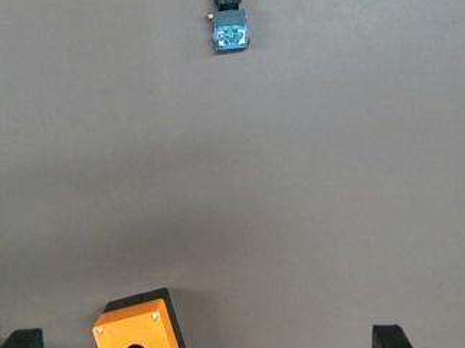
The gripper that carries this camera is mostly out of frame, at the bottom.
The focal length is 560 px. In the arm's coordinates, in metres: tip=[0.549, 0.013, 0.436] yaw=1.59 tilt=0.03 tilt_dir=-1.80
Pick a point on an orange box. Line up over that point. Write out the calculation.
Orange box: at (137, 332)
Where the gripper would land: (244, 146)
Gap right in the picture ≈ -0.108 m
Gap up in the picture ≈ -0.180 m
Picture right, in the arm's axes = (cos(yaw), sin(yaw)) = (cos(1.59), sin(1.59)) = (-0.019, 1.000)
Picture up, in the arm's axes = (-sin(yaw), cos(yaw)) = (-1.000, -0.019)
Move = gap right × picture right + gap up × picture up = -0.108 × (-0.019, 1.000) + (-0.180) × (-1.000, -0.019) = (0.182, -0.105) m
Target = tip + move = (0.549, 0.013) + (0.182, -0.105) = (0.731, -0.092) m
Distance to move = √(0.182² + (-0.105)²) = 0.210 m
Already lined up (within 0.02 m)? 0.210 ≥ 0.02, so no
